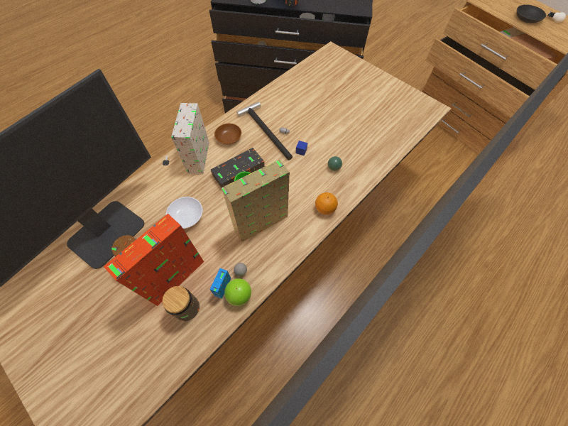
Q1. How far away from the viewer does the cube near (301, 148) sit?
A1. 1.22 m

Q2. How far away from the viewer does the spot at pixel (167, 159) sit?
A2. 1.24 m

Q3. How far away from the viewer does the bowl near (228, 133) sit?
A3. 1.30 m

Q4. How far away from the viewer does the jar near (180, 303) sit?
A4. 0.85 m

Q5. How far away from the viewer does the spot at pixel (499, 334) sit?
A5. 1.50 m

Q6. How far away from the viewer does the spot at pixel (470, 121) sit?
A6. 1.96 m

